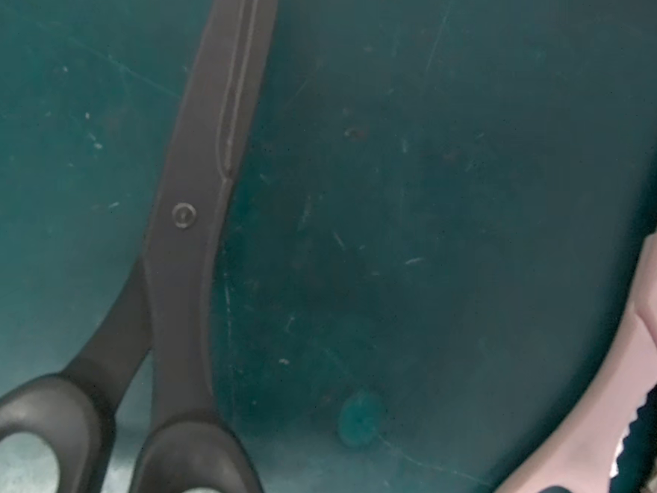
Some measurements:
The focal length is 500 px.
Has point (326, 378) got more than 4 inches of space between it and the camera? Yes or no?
Yes
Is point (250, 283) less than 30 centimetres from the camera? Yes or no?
Yes
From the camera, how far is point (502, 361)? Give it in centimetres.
The camera is 15.3 centimetres from point (502, 361).
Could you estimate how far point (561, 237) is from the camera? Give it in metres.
0.159 metres or so.
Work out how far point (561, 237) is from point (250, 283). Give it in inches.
~3.5 inches
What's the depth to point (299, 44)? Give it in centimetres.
14.9 centimetres.
